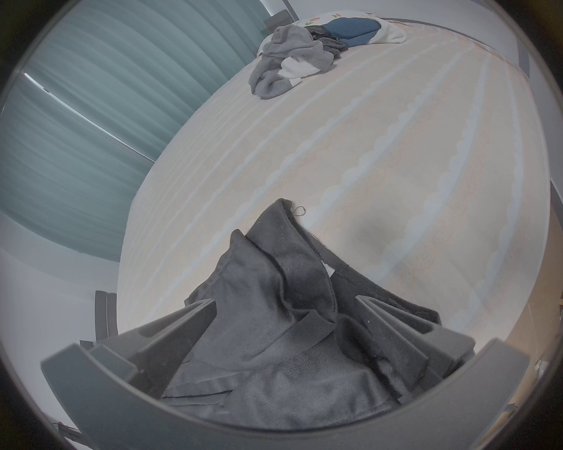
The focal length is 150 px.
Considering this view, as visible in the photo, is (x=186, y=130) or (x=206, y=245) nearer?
(x=206, y=245)

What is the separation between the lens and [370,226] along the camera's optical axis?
0.116 metres

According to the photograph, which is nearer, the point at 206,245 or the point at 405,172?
the point at 405,172

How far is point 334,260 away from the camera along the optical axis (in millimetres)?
120

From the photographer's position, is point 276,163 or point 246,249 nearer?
point 246,249

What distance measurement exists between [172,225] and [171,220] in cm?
2.1

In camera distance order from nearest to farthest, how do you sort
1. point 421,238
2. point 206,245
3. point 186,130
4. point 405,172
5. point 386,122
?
1. point 421,238
2. point 405,172
3. point 386,122
4. point 206,245
5. point 186,130

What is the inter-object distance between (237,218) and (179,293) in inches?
6.41

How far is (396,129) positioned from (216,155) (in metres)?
0.321

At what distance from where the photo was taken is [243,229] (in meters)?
0.181

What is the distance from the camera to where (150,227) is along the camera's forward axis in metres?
0.395

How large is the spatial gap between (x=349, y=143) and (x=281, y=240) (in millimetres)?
134

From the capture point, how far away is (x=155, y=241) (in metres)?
0.329

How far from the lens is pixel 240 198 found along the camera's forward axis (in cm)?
20.4

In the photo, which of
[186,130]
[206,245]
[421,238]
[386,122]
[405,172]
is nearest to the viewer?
[421,238]

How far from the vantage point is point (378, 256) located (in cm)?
10.5

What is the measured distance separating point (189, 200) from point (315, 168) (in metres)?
0.263

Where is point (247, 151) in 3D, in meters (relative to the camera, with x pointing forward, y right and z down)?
(0.239, -0.058, -0.125)

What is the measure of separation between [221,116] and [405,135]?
0.504 meters

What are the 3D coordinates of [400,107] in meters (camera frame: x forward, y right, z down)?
(0.130, 0.151, -0.149)

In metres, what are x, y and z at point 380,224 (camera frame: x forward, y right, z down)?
(0.112, 0.082, -0.001)

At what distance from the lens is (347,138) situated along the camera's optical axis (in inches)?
6.08

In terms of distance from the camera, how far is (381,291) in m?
0.093
